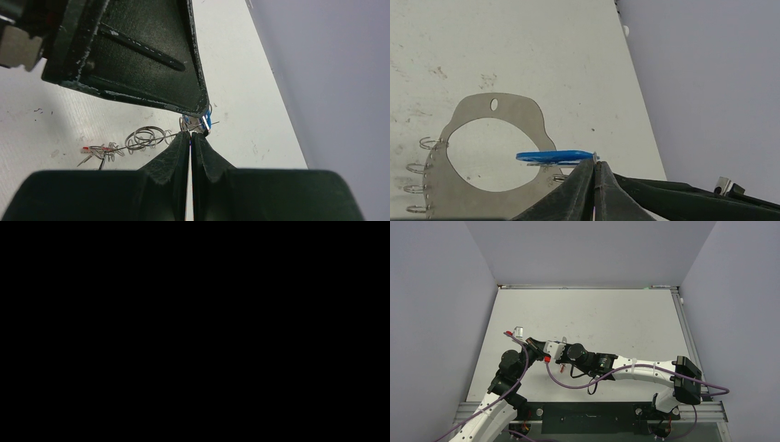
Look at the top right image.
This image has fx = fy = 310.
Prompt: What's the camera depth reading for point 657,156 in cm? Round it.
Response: Its depth is about 80 centimetres.

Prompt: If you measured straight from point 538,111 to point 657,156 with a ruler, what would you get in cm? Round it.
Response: ~43 centimetres

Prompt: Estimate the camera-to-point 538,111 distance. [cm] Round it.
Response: Maybe 48 centimetres.

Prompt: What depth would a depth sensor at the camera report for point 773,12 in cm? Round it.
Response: 75 centimetres.

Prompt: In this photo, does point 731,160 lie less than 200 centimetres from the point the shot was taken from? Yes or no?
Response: Yes.

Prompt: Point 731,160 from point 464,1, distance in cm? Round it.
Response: The distance is about 70 centimetres.

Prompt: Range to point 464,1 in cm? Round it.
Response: It's 45 centimetres away.

